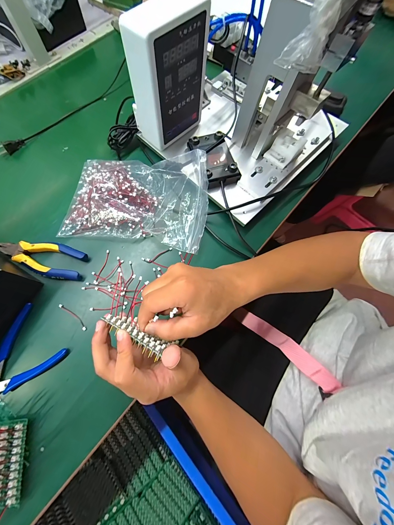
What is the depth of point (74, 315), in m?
0.318
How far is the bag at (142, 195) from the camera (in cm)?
36.5
